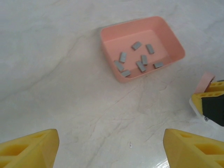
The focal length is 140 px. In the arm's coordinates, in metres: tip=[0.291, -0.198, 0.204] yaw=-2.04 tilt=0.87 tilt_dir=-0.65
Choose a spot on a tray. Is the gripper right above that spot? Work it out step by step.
Tray: pixel (177, 48)
Spot straight below the gripper: (90, 140)
Offset right in the image ~ 0.202 m
Offset up in the image ~ 0.209 m
Image right, in the arm's axes = (cos(yaw), sin(yaw)) = (cos(-2.04), sin(-2.04)) = (-0.452, -0.892)
Image up, in the arm's axes = (-sin(yaw), cos(yaw)) = (0.892, -0.452)
Move = offset right * image right + offset up * image up = 0.202 * (-0.452, -0.892) + 0.209 * (0.892, -0.452) = (0.095, -0.275) m
Goal = tip + move = (0.291, -0.198) + (0.095, -0.275) = (0.386, -0.473) m
Distance to move = sqrt(0.095**2 + (-0.275)**2) = 0.291 m
Lined up (within 0.02 m)? 0.291 >= 0.02, so no
